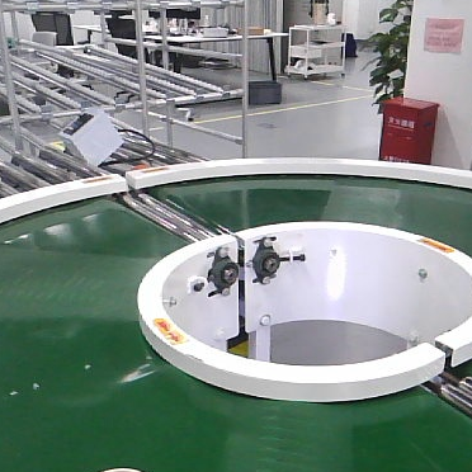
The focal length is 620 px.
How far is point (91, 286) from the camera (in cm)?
118.3
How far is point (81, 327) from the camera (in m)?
1.043
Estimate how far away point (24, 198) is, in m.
1.533
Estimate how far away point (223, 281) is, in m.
1.261
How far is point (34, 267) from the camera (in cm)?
127.2
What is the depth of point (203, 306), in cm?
128.6
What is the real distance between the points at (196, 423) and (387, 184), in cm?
117.6
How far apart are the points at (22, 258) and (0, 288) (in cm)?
13.7
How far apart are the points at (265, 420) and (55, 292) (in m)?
0.550
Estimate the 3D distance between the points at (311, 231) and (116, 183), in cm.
61.1
